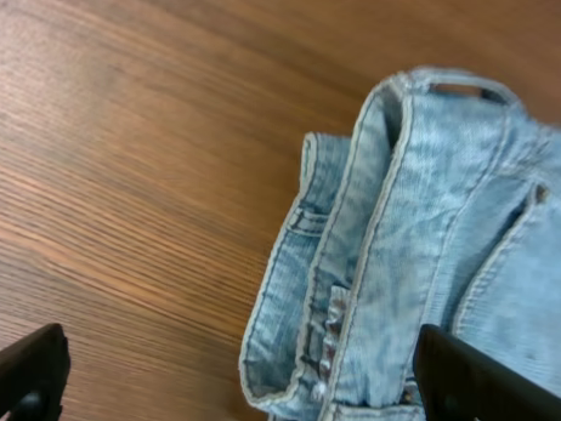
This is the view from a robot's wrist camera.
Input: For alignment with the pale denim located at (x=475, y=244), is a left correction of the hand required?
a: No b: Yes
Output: a
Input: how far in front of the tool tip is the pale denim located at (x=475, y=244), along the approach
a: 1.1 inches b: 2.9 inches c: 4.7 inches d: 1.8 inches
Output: c
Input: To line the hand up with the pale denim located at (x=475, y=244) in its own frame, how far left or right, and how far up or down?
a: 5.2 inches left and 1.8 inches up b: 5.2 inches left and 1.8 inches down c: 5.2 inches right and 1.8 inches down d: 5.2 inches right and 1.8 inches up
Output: c
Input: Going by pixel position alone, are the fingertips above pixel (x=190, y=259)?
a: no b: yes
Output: a
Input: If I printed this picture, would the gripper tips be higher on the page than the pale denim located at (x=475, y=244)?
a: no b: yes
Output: a
